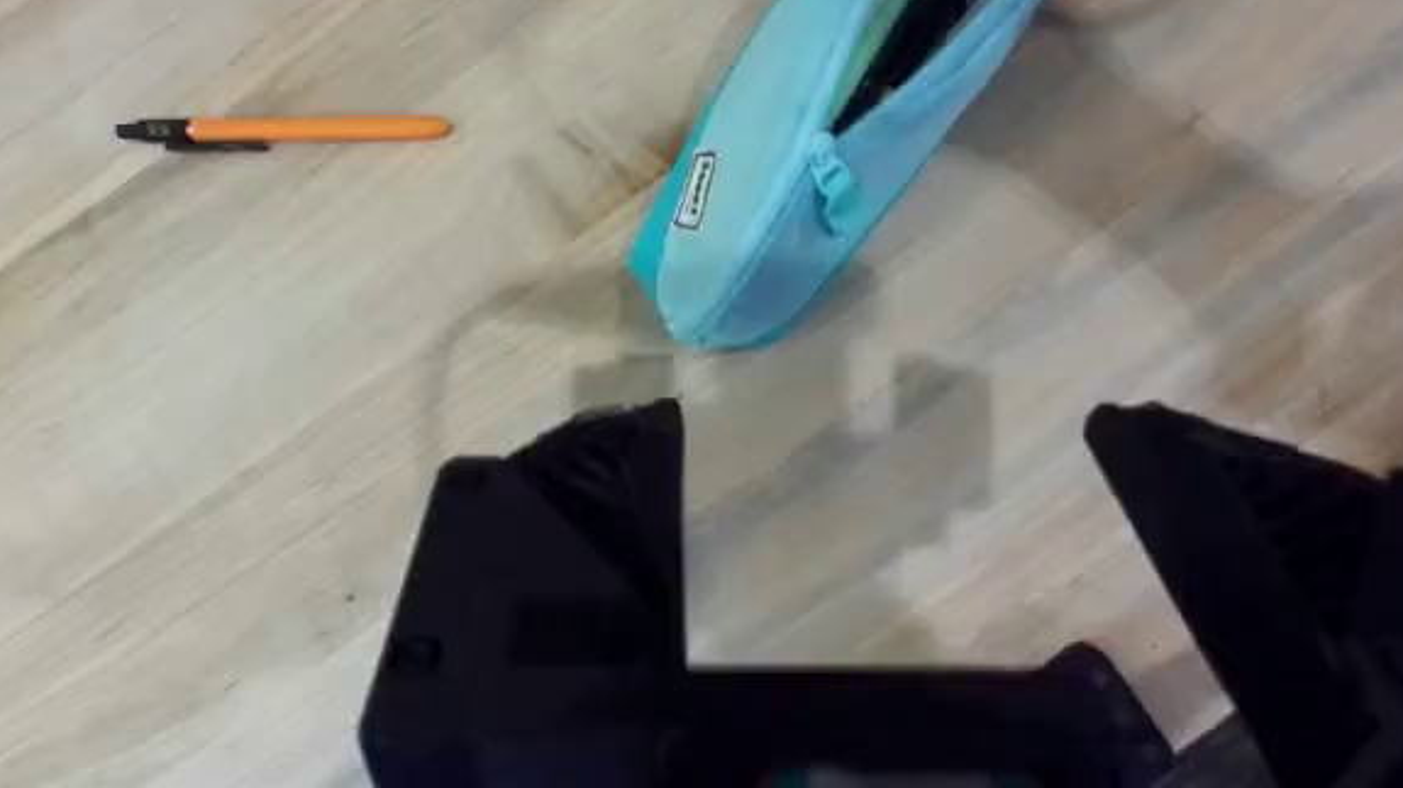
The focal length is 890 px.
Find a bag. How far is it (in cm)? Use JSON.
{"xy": [786, 179], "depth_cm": 31.9}
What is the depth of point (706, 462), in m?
0.408
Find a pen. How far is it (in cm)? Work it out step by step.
Pixel: (191, 132)
Opposite edges: (118, 135), (450, 131)
Size in the image = √((450 - 118)² + (135 - 131)²) = 332 px
True size ≈ 14.7 cm
Distance from the camera = focal length · true size / size in the image = 890 · 14.7 / 332 = 39.4 cm
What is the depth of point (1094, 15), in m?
0.411
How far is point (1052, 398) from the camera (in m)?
0.413
